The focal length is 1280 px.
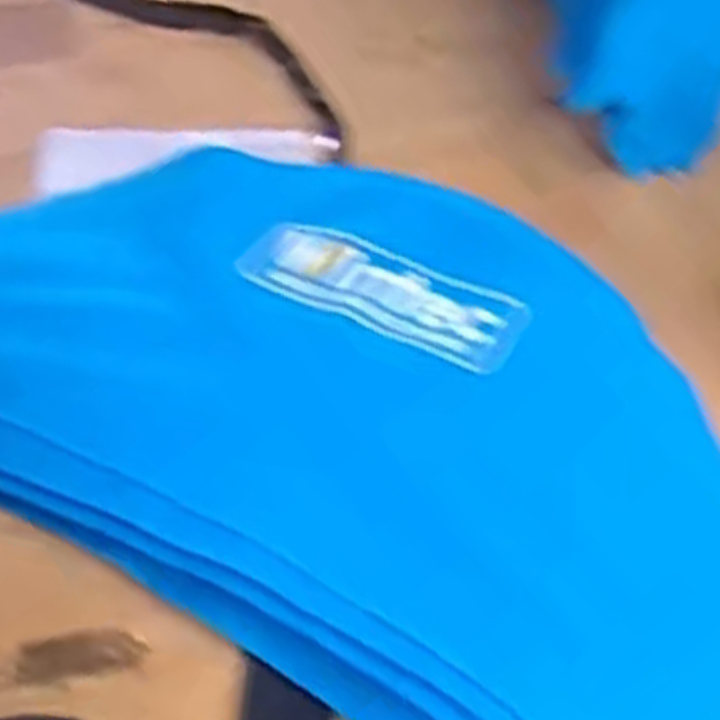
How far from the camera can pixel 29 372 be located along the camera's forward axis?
1.932 feet

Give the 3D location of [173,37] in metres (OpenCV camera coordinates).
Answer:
(-0.122, -0.212, 0.826)

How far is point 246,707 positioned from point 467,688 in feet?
0.295

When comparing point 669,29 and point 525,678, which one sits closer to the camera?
point 525,678

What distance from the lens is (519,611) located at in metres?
0.553

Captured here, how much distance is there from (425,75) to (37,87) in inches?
9.83

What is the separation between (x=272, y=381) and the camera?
59.2cm

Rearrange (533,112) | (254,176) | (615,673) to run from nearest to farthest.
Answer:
(615,673), (254,176), (533,112)

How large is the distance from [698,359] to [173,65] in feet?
1.229

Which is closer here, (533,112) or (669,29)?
(669,29)

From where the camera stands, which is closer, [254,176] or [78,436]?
[78,436]

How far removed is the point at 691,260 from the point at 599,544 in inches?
8.11

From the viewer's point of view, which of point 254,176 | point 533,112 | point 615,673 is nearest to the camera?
point 615,673

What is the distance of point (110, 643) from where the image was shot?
1.716 ft

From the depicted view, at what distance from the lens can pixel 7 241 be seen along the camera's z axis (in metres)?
0.622

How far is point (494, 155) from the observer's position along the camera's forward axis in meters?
0.749

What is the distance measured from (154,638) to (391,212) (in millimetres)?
246

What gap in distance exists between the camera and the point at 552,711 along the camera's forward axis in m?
0.544

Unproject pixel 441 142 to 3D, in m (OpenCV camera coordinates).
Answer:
(0.048, -0.127, 0.752)

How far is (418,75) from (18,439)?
0.374 m

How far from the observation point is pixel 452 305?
611 millimetres

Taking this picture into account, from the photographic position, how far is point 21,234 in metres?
0.625

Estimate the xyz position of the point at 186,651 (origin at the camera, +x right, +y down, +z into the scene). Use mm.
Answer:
(-70, 114, 524)
